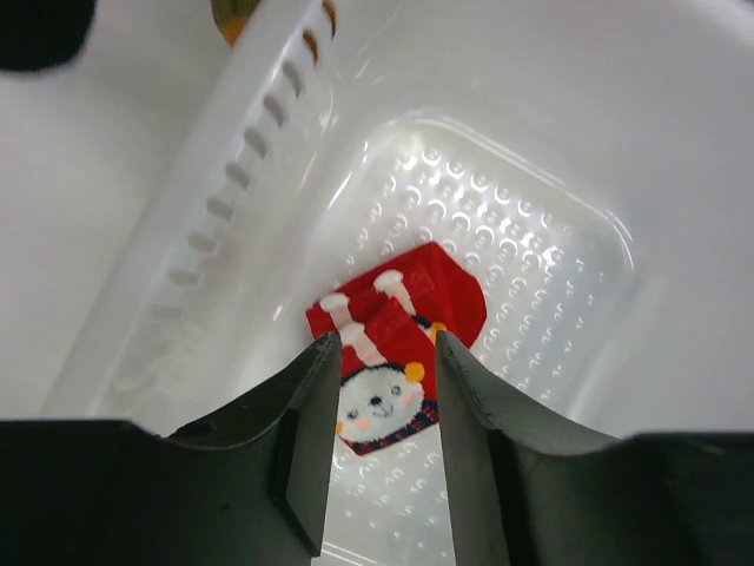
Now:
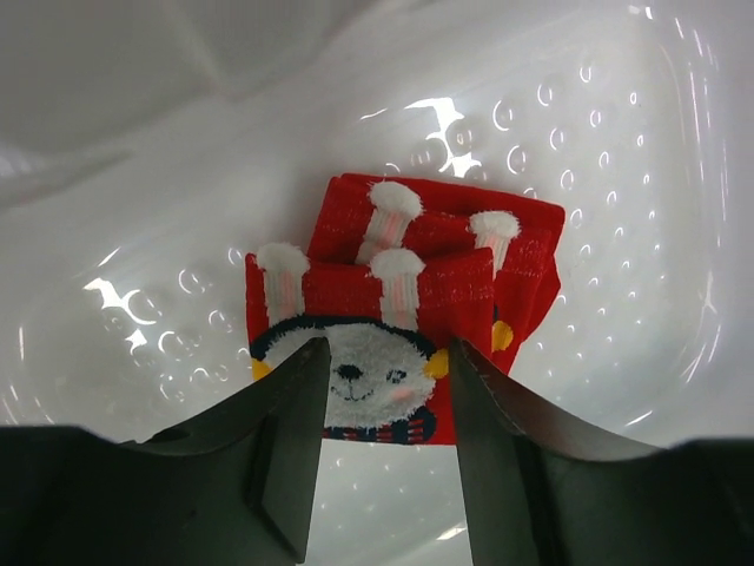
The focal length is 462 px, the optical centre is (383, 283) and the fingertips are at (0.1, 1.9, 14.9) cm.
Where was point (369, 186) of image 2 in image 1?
[319, 303]
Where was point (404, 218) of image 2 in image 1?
[344, 307]
